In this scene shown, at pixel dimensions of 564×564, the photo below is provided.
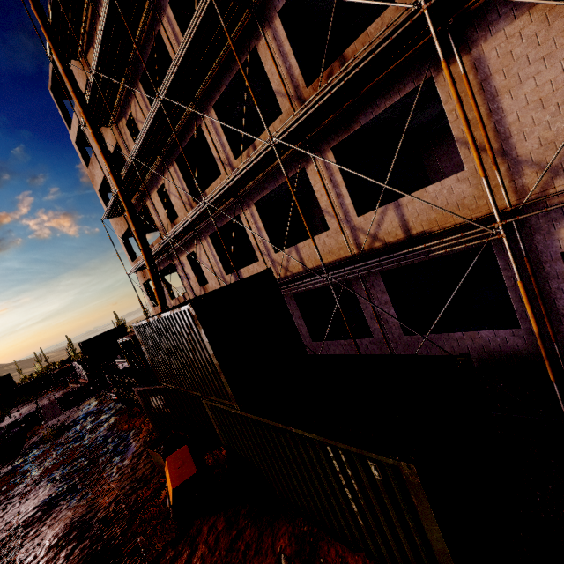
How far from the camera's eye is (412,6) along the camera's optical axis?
4.66m

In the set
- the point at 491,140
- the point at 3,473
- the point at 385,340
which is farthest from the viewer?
the point at 3,473

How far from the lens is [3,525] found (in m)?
10.9

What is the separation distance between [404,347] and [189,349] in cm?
658

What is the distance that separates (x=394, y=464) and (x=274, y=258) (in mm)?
8959

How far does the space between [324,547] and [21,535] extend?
11533mm

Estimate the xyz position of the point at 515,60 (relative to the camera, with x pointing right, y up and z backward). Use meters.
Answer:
(4.42, 4.20, -5.34)

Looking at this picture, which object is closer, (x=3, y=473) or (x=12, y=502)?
(x=12, y=502)

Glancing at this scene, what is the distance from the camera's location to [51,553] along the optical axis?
316 inches

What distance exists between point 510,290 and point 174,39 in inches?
564

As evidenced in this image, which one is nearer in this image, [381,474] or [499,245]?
[381,474]

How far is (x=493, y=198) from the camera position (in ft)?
16.0

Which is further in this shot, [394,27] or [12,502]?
[12,502]

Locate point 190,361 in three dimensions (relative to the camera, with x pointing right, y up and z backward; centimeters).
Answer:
(-242, -211, -747)

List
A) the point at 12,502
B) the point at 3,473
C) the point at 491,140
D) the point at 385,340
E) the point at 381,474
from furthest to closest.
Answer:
the point at 3,473 → the point at 12,502 → the point at 385,340 → the point at 491,140 → the point at 381,474

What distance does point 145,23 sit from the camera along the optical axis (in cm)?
1146

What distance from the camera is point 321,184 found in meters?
9.00

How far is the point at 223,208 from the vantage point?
12.7 meters

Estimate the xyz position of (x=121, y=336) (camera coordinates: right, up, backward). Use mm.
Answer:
(-25628, -8636, -44938)

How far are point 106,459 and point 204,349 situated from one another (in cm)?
1156

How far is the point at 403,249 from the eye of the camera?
6766 millimetres

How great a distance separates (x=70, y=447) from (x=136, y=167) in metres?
16.6

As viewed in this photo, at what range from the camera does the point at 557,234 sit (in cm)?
580
